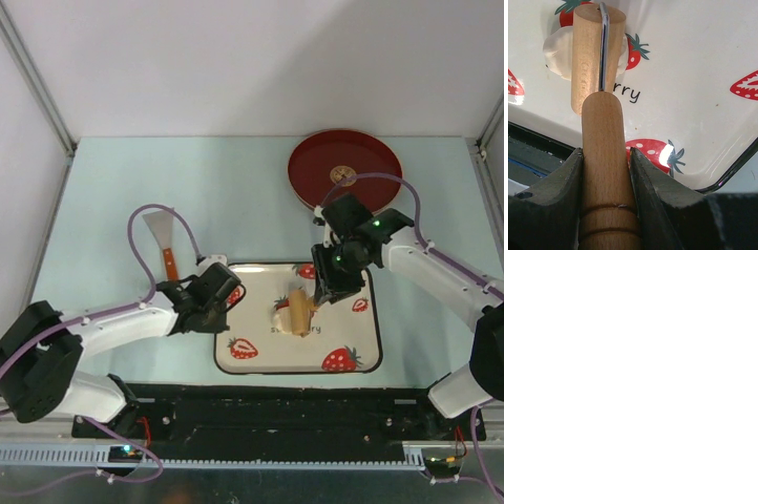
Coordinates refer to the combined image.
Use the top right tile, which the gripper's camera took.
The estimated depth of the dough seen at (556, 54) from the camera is 0.211 m.
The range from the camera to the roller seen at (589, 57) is 0.172 m.
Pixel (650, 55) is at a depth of 0.206 m.
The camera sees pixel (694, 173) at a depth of 0.280 m.
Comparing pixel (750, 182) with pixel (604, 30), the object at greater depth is pixel (750, 182).
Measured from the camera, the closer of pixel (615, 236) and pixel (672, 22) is pixel (615, 236).
